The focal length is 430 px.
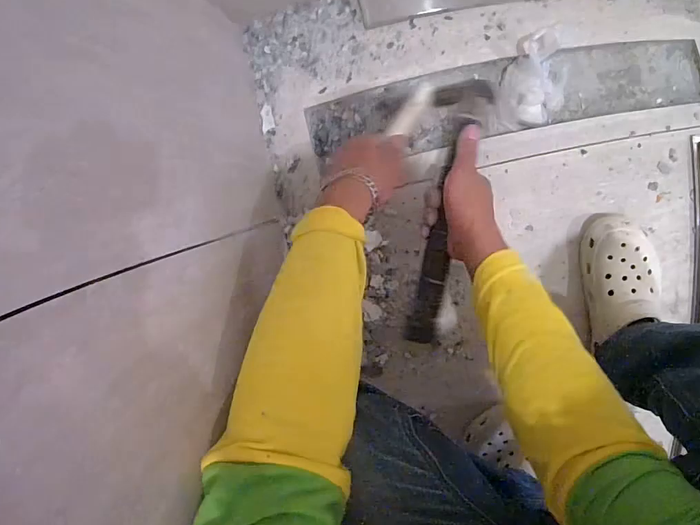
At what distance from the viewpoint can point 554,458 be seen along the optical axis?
0.286m

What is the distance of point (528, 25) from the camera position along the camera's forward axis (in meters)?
0.480

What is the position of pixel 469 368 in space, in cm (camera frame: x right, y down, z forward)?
(16.8, 15.2, 58.0)

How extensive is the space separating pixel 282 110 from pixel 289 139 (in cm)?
4.2

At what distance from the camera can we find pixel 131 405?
226mm

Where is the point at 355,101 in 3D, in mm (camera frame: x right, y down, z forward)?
(3, -225, 574)

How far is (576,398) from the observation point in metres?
0.297

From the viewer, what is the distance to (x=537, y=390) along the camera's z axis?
1.027ft

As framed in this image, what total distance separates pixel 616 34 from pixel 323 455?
0.631 metres

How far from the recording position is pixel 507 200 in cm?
53.6

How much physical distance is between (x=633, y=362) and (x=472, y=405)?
0.275m

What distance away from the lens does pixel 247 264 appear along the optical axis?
17.68 inches

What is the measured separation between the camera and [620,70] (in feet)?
1.621

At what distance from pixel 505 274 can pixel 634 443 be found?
193 mm

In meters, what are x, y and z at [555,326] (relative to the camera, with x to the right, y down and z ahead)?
(0.181, 0.057, 0.344)

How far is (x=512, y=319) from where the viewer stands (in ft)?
1.177

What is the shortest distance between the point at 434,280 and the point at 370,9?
1.222 ft
